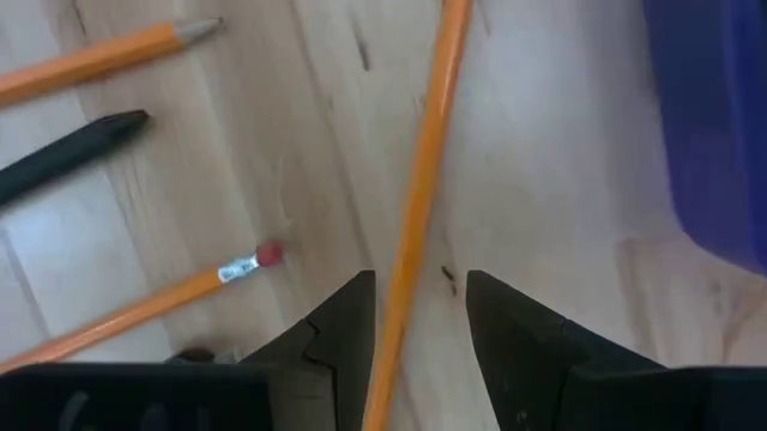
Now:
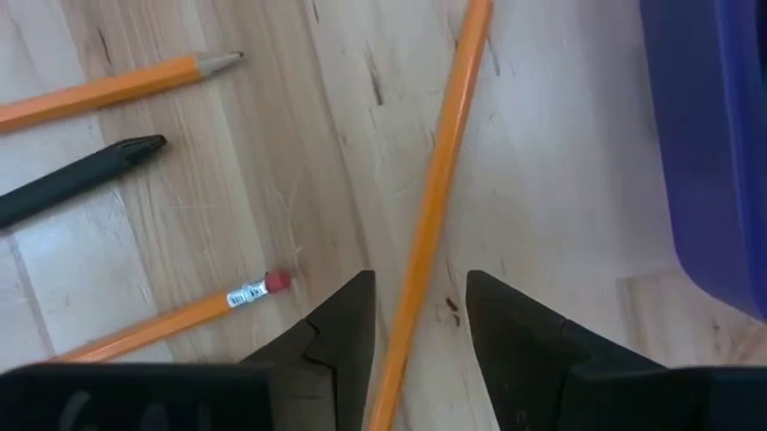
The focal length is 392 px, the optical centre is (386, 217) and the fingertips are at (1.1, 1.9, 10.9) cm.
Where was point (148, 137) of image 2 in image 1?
[130, 111]
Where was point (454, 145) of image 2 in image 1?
[444, 109]
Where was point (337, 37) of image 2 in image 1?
[320, 1]
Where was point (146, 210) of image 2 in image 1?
[133, 187]
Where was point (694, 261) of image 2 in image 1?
[695, 220]
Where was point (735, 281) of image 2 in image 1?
[738, 242]
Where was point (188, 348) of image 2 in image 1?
[182, 325]
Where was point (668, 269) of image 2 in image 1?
[667, 231]
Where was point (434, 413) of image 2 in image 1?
[436, 385]
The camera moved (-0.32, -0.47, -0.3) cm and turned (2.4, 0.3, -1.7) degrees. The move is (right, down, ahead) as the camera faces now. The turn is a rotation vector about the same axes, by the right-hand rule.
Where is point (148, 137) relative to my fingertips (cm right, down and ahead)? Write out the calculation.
Match in image 1: (130, 111)
Lens distortion: small
With the camera's turn undone = (130, 111) rotated by (-2.4, -0.3, 1.7) degrees = (133, 121)
Shift in y = 121 - 137 = -16 px
Pixels from centre = 121 - 217 = -96 px
Depth = (focal length * move down - pixels from centre * move ahead) / shift = (392 * (-0.47) - (-96) * (-0.3)) / (-16) = (-184.24 - 28.8) / (-16) = -213.04 / (-16) = 13.3 cm
Right of the camera ≈ -8.2 cm
Down from the camera ≈ -2.8 cm
Offset = (right, down, depth) - fingertips = (-8.2, -2.8, 13.3) - (1.1, 1.9, 10.9) = (-9.3, -4.7, 2.4) cm
Between the fingers? no
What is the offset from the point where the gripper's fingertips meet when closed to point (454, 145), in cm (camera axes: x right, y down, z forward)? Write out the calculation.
Match in image 1: (444, 109)
Lens distortion: small
With the camera's turn undone = (444, 109) rotated by (-2.4, -0.3, 1.7) degrees = (444, 128)
Shift in y = 128 - 145 = -17 px
Pixels from centre = 128 - 217 = -89 px
Depth = (focal length * move down - pixels from centre * move ahead) / shift = (392 * (-0.47) - (-89) * (-0.3)) / (-17) = (-184.24 - 26.7) / (-17) = -210.94 / (-17) = 12.4 cm
Right of the camera = (x - centre x) * depth / focal length = (454 - 386) * 12.4 / 392 = 2.2 cm
Down from the camera = (y - centre y) * depth / focal length = (145 - 217) * 12.4 / 392 = -2.3 cm
Offset = (right, down, depth) - fingertips = (2.2, -2.3, 12.4) - (1.1, 1.9, 10.9) = (1.1, -4.2, 1.5) cm
Between the fingers? no
